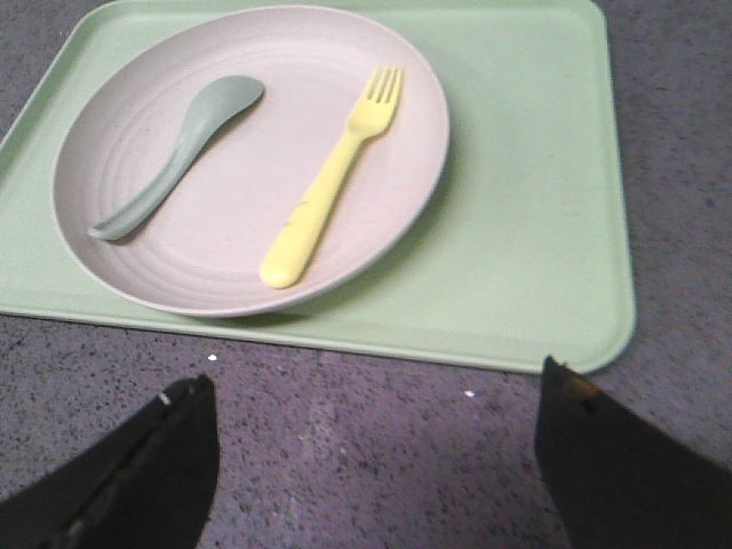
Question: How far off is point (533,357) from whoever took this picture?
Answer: Approx. 0.258 metres

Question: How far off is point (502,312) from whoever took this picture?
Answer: Approx. 0.272 metres

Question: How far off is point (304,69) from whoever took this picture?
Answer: Approx. 0.377 metres

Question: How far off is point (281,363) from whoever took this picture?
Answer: Approx. 0.278 metres

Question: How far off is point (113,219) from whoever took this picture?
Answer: Approx. 0.322 metres

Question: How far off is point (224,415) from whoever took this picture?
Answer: Approx. 0.268 metres

